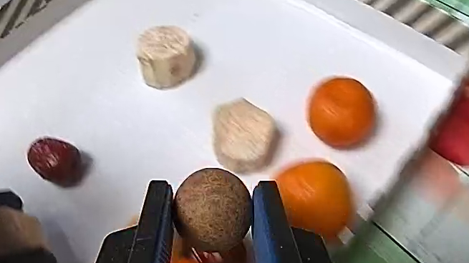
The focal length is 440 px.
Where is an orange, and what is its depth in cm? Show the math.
Position in the image: (341, 106)
Opposite edges: (341, 77), (341, 147)
Apparent size = 147 - 77 = 70 px
Actual size ≈ 3.0 cm
Distance = focal length * actual size / apparent size = 440 * 3.0 / 70 = 18.9 cm
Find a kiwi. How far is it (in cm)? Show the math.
Position in the image: (210, 203)
Opposite edges: (212, 168), (212, 251)
Apparent size = 251 - 168 = 83 px
Actual size ≈ 2.3 cm
Distance = focal length * actual size / apparent size = 440 * 2.3 / 83 = 12.2 cm
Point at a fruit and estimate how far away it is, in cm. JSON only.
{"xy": [55, 158], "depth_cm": 19.7}
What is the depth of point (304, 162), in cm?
15.8
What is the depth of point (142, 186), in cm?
19.6
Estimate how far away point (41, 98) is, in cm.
24.3
